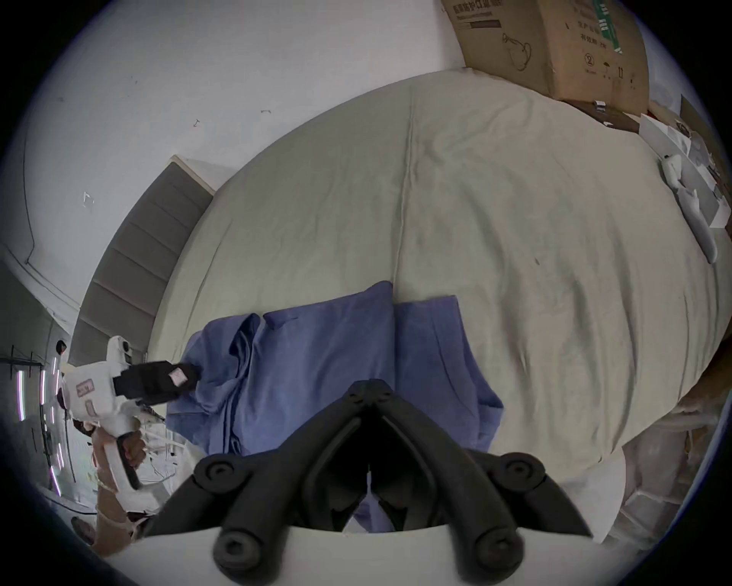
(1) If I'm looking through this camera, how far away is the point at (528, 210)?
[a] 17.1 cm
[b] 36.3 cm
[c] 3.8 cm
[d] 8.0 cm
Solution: a
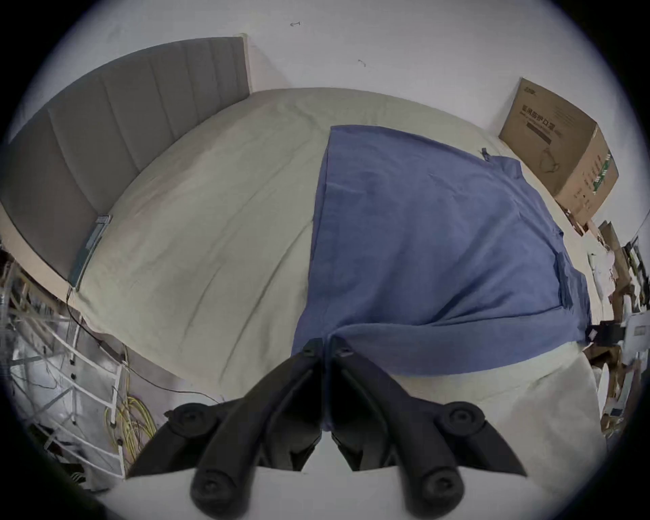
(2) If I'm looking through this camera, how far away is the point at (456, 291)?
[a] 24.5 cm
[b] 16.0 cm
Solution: b
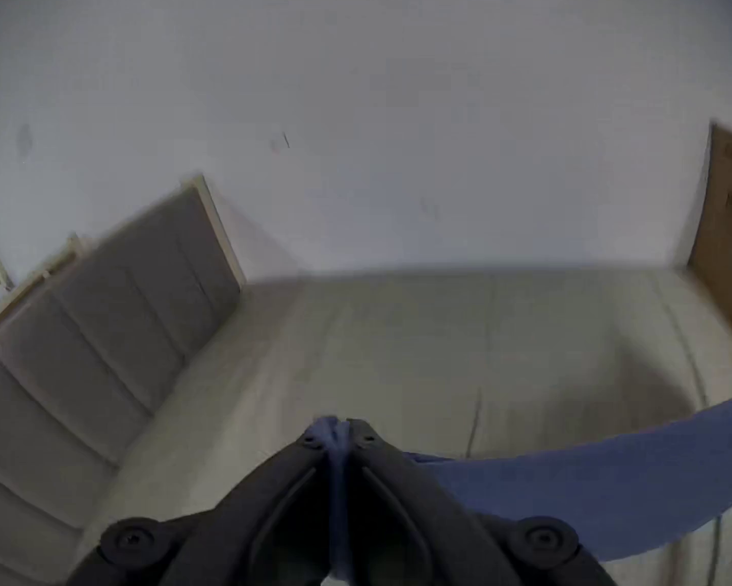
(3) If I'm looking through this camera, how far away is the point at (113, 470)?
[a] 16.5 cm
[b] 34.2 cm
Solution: b
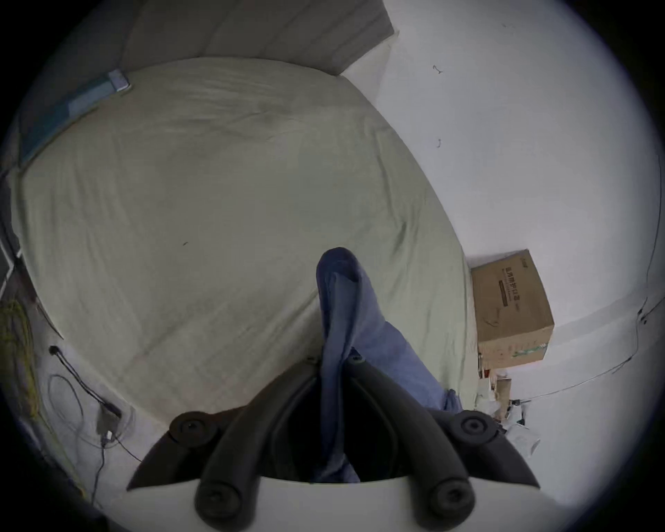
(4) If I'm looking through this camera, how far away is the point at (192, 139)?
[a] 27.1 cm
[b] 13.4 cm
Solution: b
